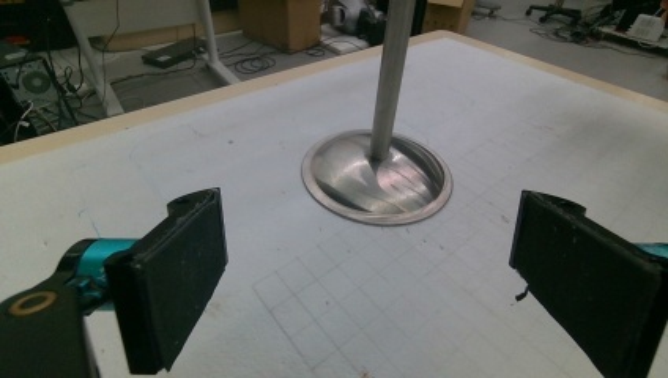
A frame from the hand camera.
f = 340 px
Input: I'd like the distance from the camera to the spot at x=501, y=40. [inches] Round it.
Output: Roughly 111 in.
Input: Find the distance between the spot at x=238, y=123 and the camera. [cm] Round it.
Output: 40 cm or so.
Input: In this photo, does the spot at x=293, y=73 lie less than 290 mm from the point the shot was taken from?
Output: No
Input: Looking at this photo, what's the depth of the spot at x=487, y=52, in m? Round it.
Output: About 0.63 m.
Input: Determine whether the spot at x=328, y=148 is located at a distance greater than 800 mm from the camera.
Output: No
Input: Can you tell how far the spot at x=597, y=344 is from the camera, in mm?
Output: 66 mm or so.
